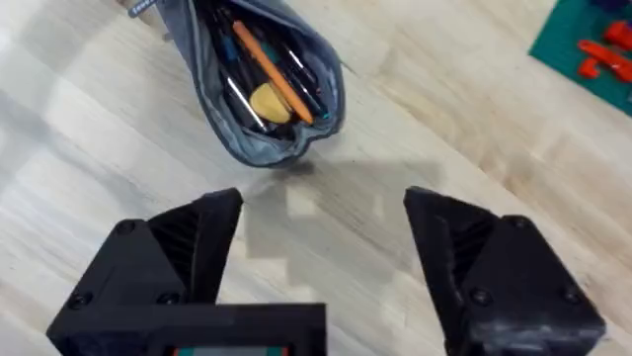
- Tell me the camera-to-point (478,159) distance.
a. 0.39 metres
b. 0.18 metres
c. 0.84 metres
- a. 0.39 metres
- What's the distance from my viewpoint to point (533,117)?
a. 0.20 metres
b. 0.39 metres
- b. 0.39 metres
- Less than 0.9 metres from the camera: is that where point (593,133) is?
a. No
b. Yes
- b. Yes
